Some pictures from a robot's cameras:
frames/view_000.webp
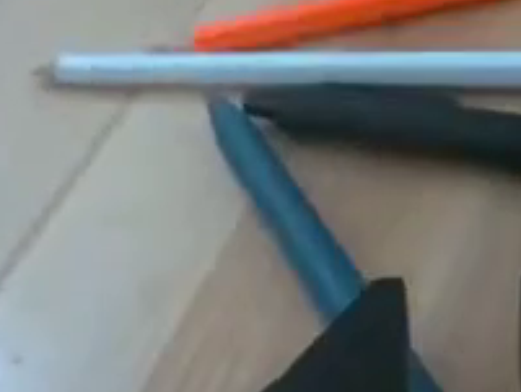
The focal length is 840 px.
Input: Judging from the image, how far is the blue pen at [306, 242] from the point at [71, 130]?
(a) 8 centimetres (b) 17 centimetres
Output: (a) 8 centimetres
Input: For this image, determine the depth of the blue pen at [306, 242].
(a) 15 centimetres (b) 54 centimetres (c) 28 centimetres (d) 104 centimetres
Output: (a) 15 centimetres
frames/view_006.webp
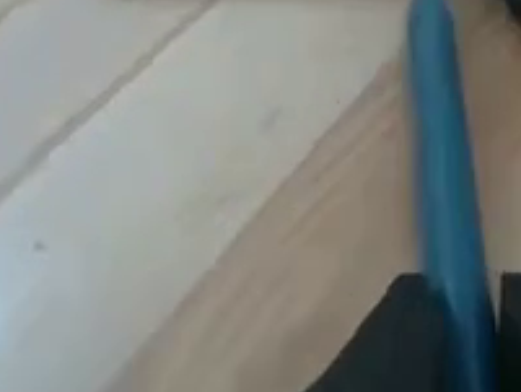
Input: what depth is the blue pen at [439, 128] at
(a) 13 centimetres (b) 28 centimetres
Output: (a) 13 centimetres
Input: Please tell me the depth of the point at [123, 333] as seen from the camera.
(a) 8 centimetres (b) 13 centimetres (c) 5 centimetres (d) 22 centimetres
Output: (b) 13 centimetres
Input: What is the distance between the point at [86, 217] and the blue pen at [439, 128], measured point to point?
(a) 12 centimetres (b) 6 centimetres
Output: (b) 6 centimetres
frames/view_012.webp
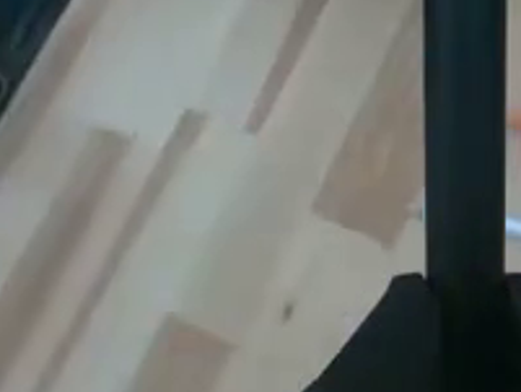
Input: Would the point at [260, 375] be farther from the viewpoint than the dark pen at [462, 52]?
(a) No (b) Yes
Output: (b) Yes
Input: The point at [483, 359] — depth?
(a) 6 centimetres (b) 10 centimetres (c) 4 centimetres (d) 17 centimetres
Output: (b) 10 centimetres
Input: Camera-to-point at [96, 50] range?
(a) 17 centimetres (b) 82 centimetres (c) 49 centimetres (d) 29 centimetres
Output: (c) 49 centimetres
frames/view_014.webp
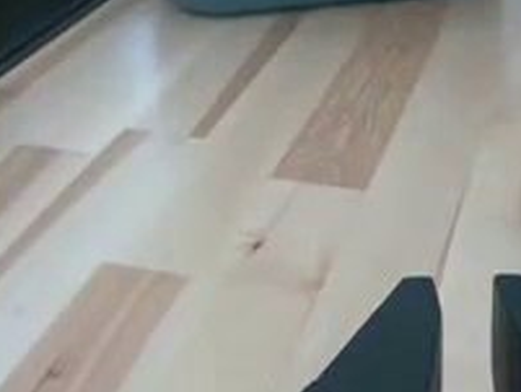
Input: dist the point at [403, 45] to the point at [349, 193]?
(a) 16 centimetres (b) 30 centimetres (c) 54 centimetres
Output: (a) 16 centimetres
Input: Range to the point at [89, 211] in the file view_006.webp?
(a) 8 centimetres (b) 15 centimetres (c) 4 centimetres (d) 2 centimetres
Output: (b) 15 centimetres
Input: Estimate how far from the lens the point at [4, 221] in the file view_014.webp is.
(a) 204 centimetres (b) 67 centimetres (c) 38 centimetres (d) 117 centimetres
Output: (c) 38 centimetres
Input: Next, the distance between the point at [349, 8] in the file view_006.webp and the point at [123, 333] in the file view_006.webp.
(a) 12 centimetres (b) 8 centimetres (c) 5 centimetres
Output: (b) 8 centimetres
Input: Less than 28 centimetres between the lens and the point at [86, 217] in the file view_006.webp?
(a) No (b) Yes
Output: (b) Yes
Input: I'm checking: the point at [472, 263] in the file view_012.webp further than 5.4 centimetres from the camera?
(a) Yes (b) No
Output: (a) Yes
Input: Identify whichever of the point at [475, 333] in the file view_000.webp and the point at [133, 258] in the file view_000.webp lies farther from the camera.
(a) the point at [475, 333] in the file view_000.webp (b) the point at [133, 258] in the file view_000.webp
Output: (b) the point at [133, 258] in the file view_000.webp
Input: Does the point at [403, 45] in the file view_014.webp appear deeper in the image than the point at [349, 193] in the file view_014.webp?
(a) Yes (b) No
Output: (a) Yes
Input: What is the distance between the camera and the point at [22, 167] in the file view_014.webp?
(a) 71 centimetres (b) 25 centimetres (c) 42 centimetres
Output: (c) 42 centimetres
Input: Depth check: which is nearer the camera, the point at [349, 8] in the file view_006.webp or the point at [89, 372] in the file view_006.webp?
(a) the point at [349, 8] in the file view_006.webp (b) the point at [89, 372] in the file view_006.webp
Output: (b) the point at [89, 372] in the file view_006.webp
